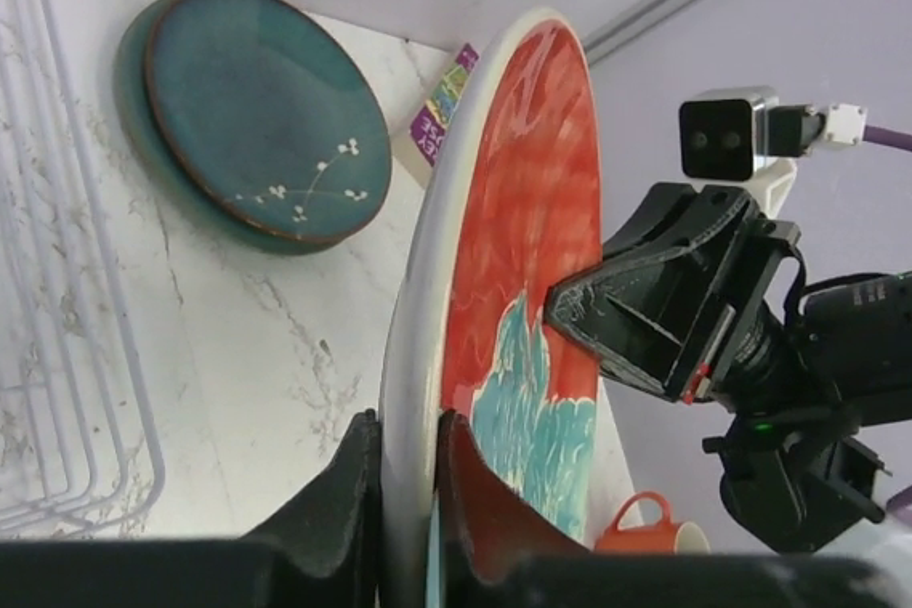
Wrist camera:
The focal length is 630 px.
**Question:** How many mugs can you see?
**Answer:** There is one mug in view.

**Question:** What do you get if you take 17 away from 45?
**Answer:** Taking 17 away from 45 leaves 28.

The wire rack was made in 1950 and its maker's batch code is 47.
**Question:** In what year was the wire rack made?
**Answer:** 1950

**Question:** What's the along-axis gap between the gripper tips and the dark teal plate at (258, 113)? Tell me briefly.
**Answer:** 0.383 metres from the fingertips.

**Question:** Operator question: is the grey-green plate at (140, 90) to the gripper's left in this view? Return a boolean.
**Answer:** True

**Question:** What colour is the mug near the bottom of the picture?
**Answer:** The mug is orange.

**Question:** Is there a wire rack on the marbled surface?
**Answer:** Yes, there is.

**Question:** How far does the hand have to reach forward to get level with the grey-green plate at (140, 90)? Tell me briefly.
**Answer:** Something like 0.329 metres.

